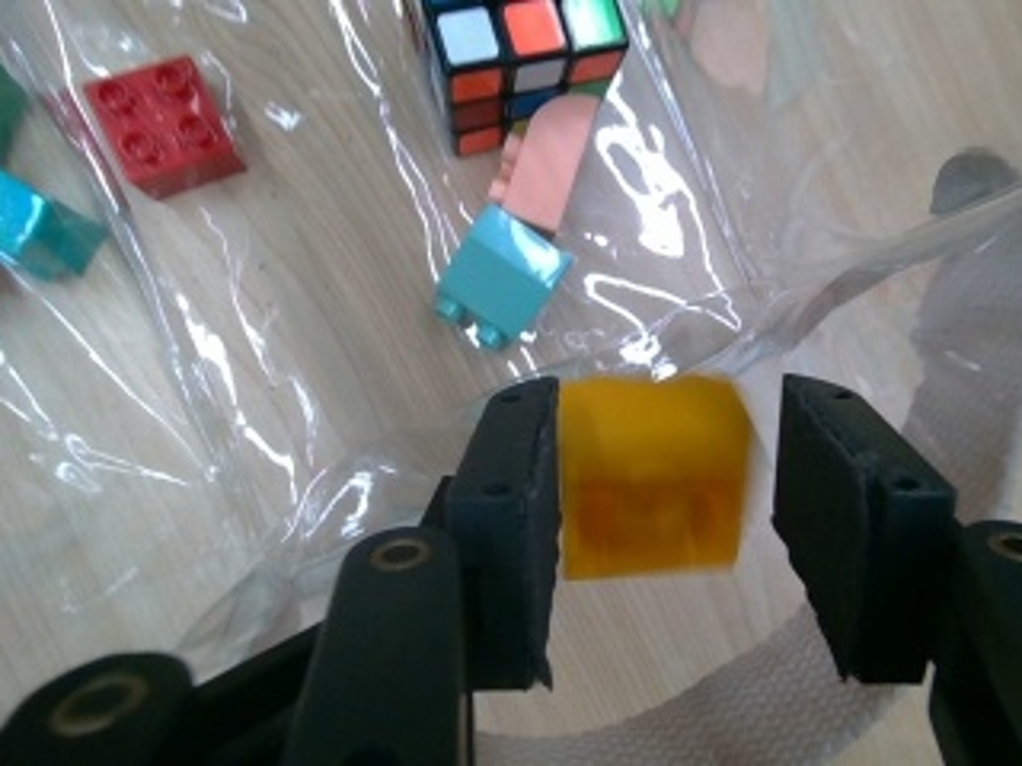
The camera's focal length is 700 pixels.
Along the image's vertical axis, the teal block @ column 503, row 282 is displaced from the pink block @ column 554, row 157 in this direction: down.
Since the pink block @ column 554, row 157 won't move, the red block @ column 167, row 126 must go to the right in the image to meet it.
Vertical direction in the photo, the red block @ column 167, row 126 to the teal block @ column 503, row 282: down.
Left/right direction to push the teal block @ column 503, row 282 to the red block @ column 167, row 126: left.
